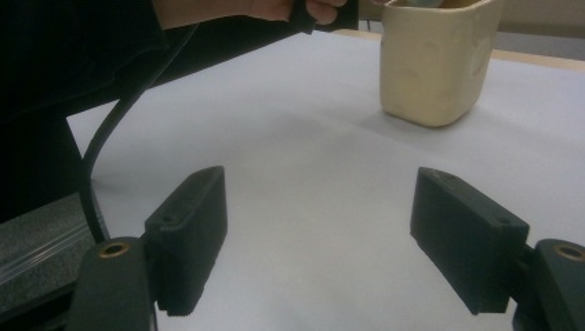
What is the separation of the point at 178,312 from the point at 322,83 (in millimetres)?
395

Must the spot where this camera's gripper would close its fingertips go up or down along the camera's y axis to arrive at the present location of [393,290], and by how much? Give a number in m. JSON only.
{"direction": "down", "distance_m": 0.068}

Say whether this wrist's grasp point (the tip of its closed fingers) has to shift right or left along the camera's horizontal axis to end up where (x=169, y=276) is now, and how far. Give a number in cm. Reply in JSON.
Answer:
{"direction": "left", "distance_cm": 3.8}

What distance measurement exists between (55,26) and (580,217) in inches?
16.52

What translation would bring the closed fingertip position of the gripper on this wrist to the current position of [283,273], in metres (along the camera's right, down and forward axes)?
(-0.014, 0.065, 0.084)

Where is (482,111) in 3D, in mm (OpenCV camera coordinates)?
(202, -58, 317)

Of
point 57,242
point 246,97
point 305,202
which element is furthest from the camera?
point 57,242

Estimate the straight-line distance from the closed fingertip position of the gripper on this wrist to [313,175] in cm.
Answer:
16.0

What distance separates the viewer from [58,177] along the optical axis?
4.658ft

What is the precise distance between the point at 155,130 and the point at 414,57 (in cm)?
31.2

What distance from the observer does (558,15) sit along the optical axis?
1315 mm

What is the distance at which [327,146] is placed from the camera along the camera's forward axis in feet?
1.00

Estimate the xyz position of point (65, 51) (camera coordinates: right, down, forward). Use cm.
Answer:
(-19.7, -9.9, 25.9)

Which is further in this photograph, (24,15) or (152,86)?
(152,86)

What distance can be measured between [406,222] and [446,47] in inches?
5.89

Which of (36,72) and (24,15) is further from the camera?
(36,72)

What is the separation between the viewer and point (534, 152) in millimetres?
255

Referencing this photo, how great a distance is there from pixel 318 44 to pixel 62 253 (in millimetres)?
1349

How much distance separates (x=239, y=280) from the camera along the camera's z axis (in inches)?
7.74

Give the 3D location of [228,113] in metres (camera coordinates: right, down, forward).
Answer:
(-0.083, -0.068, 0.393)

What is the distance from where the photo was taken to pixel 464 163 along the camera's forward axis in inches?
10.08

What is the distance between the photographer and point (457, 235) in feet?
0.26

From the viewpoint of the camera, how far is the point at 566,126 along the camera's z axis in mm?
276

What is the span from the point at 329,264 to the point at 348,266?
1.3 centimetres

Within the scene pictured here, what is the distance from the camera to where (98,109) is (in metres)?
0.46

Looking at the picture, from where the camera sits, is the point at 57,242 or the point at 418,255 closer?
the point at 418,255

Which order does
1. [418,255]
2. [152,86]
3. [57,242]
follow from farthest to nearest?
[57,242]
[152,86]
[418,255]
